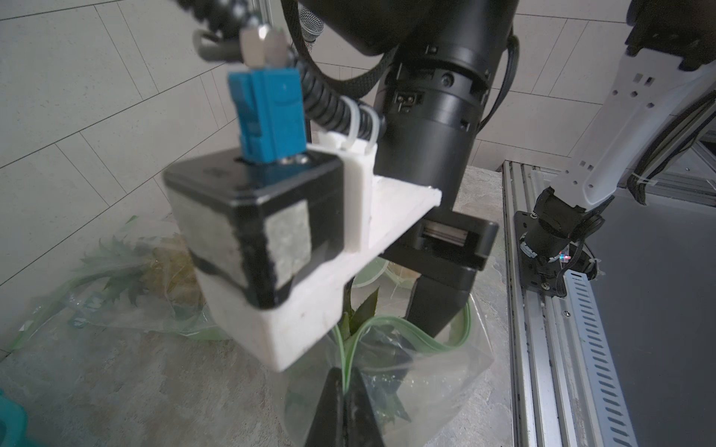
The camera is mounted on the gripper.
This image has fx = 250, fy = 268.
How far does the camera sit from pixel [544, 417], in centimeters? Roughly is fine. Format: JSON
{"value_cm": 33}

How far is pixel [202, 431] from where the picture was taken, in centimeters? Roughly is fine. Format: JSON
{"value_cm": 31}

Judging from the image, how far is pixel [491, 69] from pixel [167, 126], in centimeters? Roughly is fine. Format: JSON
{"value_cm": 61}

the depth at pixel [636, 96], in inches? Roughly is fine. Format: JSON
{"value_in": 11}

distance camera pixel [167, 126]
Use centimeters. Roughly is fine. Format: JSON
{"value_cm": 52}

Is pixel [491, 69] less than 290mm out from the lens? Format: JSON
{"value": true}

